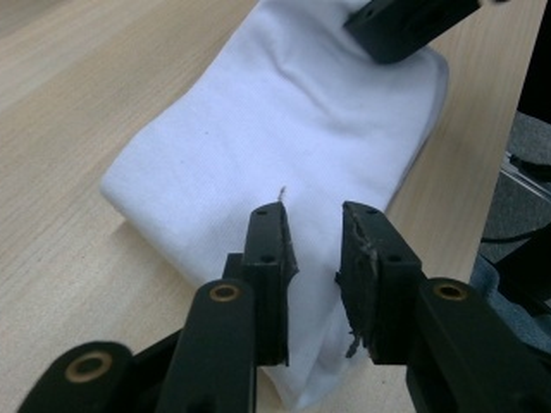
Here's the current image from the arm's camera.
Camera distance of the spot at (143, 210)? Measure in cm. The camera is 10.2 centimetres from the spot at (143, 210).
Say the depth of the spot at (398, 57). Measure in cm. I'd say 15.5 centimetres.
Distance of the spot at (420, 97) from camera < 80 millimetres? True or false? false
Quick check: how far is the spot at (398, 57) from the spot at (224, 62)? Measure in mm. The distance is about 73 millimetres.
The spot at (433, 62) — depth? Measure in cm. Looks like 16.7 centimetres.
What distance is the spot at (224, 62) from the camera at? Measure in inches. The spot at (224, 62) sits about 6.2 inches away.
